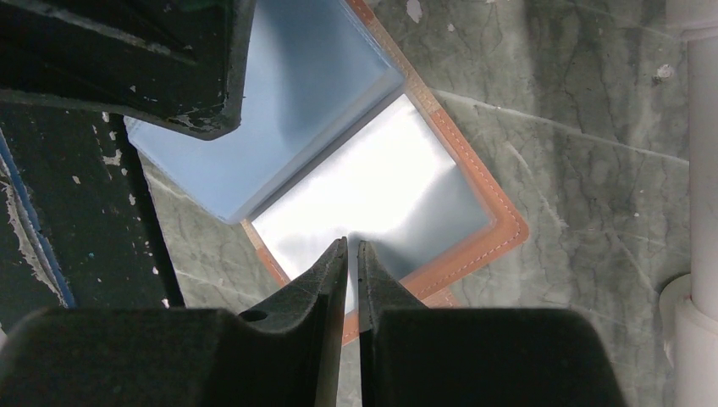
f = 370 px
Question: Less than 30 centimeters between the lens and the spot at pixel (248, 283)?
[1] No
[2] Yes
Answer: [2] Yes

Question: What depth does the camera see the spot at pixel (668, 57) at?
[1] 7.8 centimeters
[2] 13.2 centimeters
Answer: [2] 13.2 centimeters

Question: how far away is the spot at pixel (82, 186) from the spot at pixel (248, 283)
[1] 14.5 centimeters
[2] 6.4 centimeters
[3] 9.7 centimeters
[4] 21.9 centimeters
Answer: [3] 9.7 centimeters

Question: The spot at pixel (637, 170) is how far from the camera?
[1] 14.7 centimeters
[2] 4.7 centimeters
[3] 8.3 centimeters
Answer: [1] 14.7 centimeters

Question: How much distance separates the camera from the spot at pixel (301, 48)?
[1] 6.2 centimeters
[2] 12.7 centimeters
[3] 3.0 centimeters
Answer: [2] 12.7 centimeters

